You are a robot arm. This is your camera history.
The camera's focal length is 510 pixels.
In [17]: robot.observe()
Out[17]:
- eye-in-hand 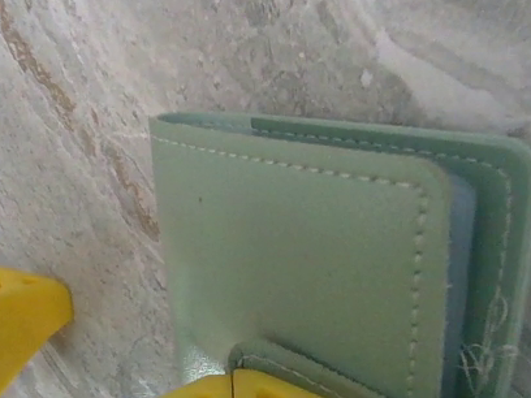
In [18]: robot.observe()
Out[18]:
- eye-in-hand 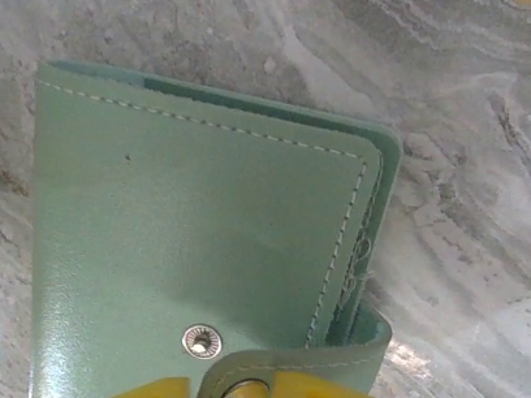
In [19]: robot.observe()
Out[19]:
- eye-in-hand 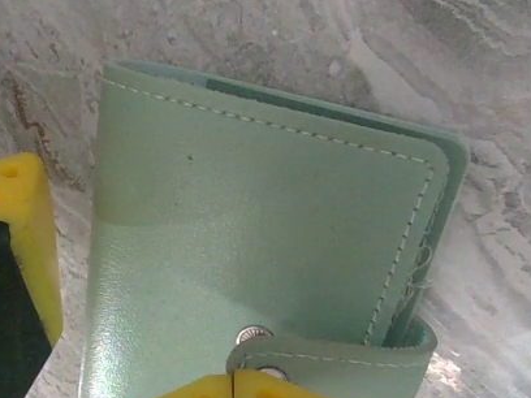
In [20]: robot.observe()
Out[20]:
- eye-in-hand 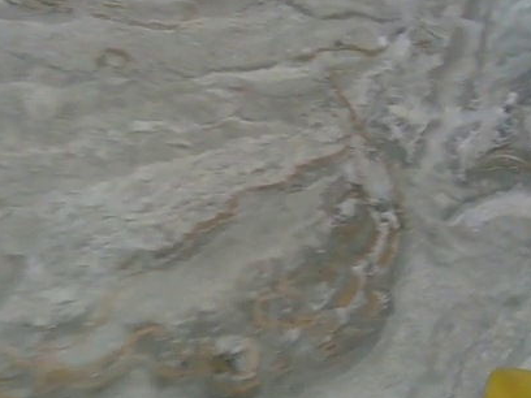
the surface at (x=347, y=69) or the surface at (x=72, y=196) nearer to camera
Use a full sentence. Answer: Of the surface at (x=72, y=196) and the surface at (x=347, y=69), the one nearer the lens is the surface at (x=72, y=196).
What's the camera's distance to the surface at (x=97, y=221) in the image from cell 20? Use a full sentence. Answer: Relative to the camera, the surface at (x=97, y=221) in the image from cell 20 sits at a depth of 7.6 in.
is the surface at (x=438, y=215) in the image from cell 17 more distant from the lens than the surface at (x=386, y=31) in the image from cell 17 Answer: no
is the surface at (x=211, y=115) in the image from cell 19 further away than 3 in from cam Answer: yes
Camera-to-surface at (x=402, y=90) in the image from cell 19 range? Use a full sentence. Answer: Judging by eye, the surface at (x=402, y=90) in the image from cell 19 is 4.2 in from the camera.
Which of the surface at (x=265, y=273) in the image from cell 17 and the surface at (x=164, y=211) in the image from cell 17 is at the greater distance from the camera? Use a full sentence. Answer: Of the surface at (x=265, y=273) in the image from cell 17 and the surface at (x=164, y=211) in the image from cell 17, the one with the larger depth is the surface at (x=164, y=211) in the image from cell 17.
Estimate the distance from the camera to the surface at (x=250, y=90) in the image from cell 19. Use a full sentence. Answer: The depth of the surface at (x=250, y=90) in the image from cell 19 is 4.4 in.
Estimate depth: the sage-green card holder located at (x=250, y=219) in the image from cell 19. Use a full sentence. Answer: From the lens, the sage-green card holder located at (x=250, y=219) in the image from cell 19 is about 4.2 in away.
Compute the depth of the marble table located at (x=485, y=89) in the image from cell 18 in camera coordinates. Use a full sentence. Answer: Relative to the camera, the marble table located at (x=485, y=89) in the image from cell 18 sits at a depth of 4.1 in.
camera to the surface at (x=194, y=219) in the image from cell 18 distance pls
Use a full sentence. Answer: Along the camera's viewing axis, the surface at (x=194, y=219) in the image from cell 18 is 4.1 in out.
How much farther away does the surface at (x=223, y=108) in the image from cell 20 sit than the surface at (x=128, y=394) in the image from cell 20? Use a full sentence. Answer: The range offset of the surface at (x=223, y=108) in the image from cell 20 beyond the surface at (x=128, y=394) in the image from cell 20 is 1.7 in.
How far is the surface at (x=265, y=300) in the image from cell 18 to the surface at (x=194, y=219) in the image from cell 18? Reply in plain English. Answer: Straight-line distance, the surface at (x=265, y=300) in the image from cell 18 to the surface at (x=194, y=219) in the image from cell 18: 0.9 in.
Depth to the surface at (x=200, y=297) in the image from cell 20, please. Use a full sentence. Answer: The camera's distance to the surface at (x=200, y=297) in the image from cell 20 comes out to 7.5 in.
